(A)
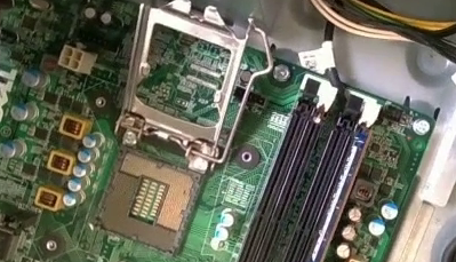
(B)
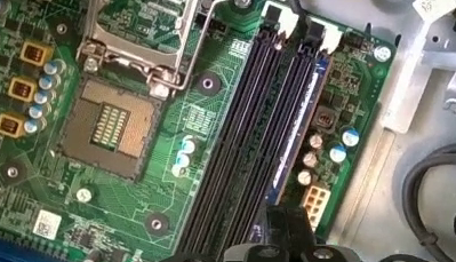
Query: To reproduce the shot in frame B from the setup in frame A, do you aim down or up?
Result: Down.
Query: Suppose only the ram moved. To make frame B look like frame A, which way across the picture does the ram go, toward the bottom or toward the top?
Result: Toward the bottom.
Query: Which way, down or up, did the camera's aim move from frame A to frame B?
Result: Down.
